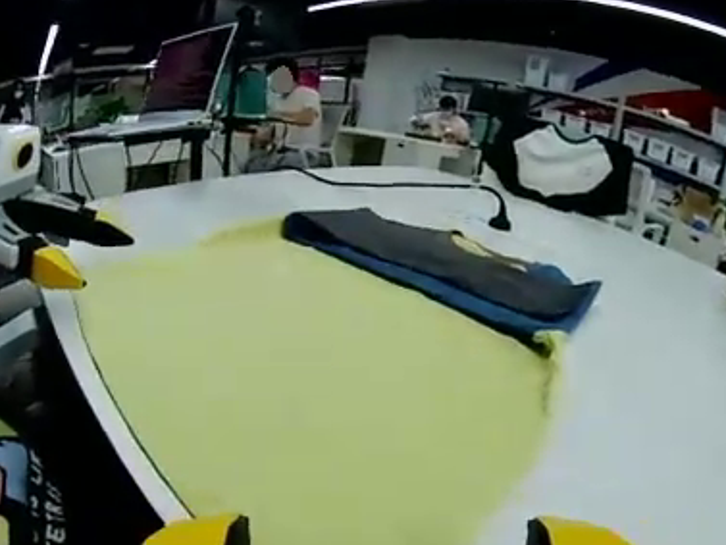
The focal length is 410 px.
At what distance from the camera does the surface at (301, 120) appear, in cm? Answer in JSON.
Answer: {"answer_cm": 237.8}
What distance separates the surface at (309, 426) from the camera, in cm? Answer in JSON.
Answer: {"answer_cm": 18.2}
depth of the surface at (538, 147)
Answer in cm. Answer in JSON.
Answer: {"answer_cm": 117.1}
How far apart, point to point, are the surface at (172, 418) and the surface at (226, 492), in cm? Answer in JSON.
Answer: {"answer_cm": 5.3}
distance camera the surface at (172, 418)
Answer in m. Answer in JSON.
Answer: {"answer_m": 0.173}
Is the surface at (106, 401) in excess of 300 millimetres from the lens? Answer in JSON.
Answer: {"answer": false}
